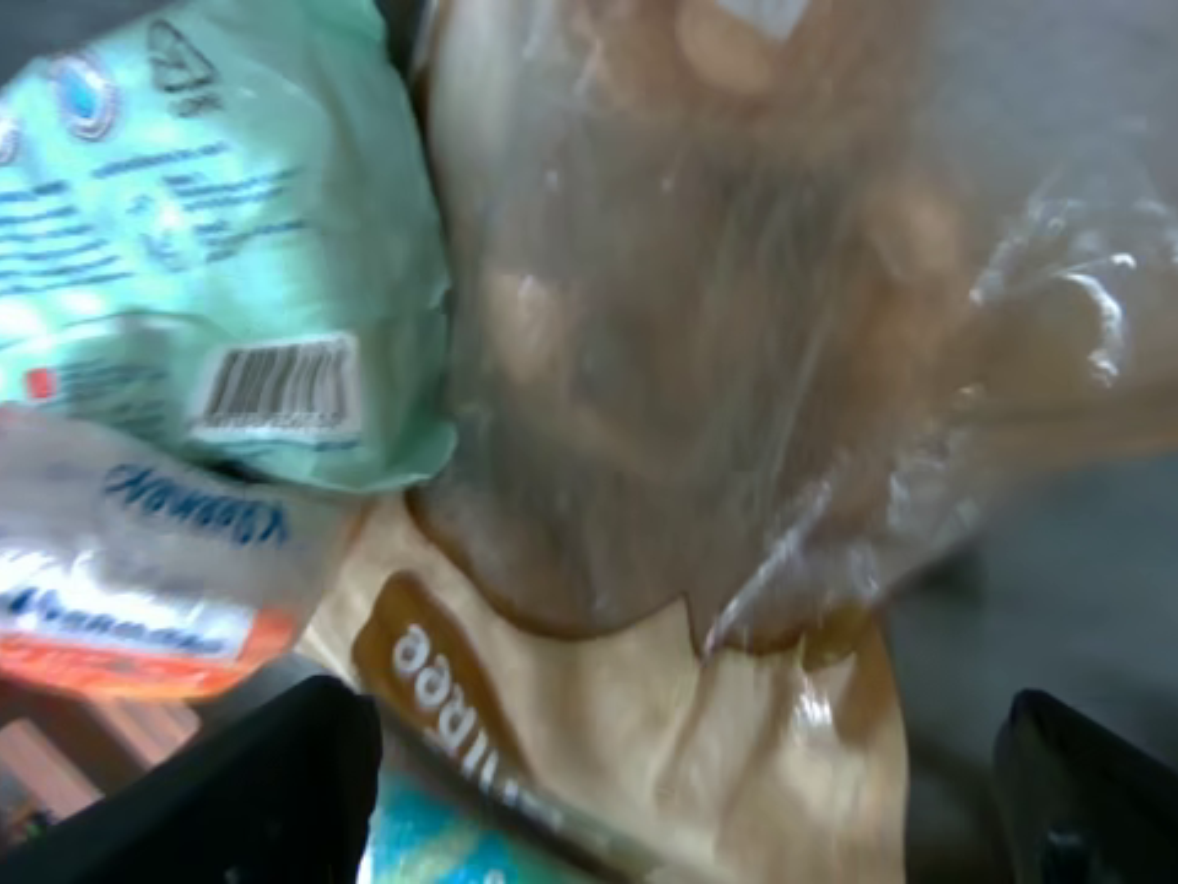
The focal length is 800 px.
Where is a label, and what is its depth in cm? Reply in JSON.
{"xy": [278, 391], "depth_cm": 12.5}
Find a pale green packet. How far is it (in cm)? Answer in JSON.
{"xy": [170, 256], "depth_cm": 12.4}
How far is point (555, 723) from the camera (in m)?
0.123
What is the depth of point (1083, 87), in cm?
10.5
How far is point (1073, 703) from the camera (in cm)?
14.1
